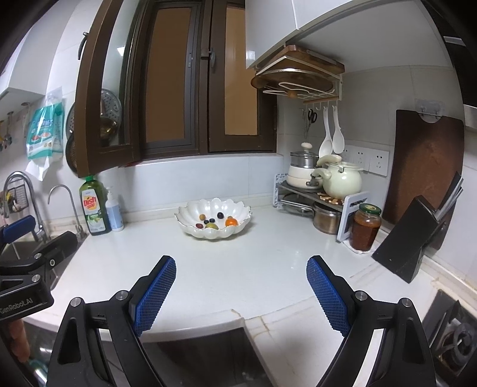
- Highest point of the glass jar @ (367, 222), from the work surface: 5.7 inches
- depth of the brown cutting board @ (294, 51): 15.4 inches
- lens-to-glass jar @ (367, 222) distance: 18.8 inches
